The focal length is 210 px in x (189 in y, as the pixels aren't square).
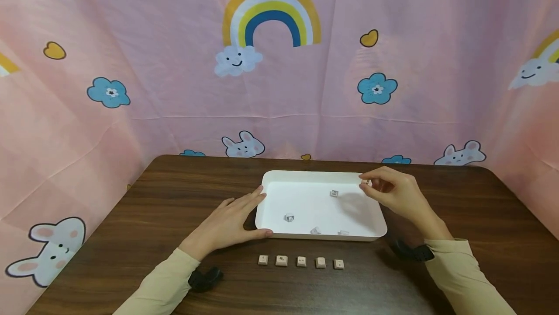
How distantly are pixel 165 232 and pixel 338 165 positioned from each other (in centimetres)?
47.3

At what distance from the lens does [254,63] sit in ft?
1.439

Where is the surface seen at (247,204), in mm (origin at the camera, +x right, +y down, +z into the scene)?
(-85, 111, 442)

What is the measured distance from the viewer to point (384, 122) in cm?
53.4

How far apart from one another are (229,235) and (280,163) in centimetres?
30.4

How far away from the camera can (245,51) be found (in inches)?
16.53

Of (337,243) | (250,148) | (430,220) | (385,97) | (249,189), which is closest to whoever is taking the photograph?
(430,220)

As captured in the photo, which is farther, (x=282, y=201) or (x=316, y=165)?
(x=316, y=165)

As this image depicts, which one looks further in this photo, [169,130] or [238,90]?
[169,130]

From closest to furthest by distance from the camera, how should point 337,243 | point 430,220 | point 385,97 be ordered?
point 430,220 < point 337,243 < point 385,97

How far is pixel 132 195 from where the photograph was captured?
1.757ft

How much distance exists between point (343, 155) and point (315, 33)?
36.0 cm

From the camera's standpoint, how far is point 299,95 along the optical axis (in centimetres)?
48.5

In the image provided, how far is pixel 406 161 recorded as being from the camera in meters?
0.624

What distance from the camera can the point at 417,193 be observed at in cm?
36.8

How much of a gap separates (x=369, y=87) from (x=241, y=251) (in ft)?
1.569

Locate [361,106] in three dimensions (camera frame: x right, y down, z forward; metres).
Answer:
(0.177, -0.135, 0.506)

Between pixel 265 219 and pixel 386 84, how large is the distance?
0.426 m

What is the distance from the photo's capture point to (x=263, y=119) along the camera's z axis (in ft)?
1.766

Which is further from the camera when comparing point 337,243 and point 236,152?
point 236,152

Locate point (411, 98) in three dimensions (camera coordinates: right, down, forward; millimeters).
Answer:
(286, -148, 484)

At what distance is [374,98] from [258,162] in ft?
1.219

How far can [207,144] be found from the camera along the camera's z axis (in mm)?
621
